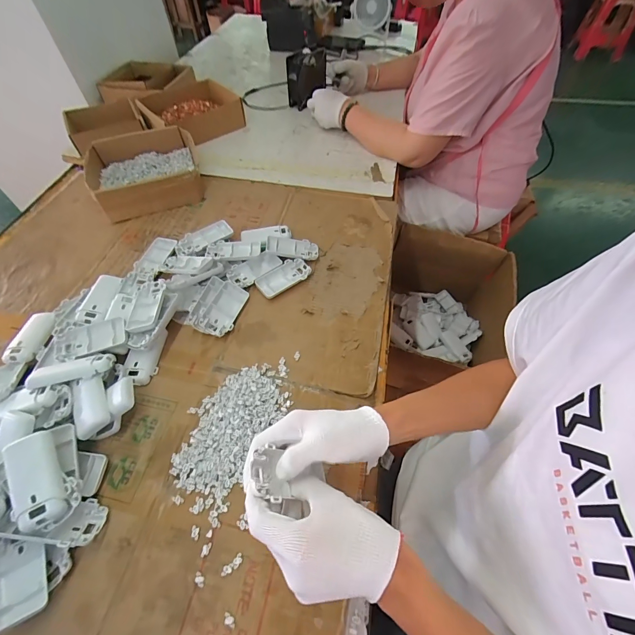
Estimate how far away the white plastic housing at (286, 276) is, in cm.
57.9
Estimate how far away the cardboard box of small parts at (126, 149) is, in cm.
72.8
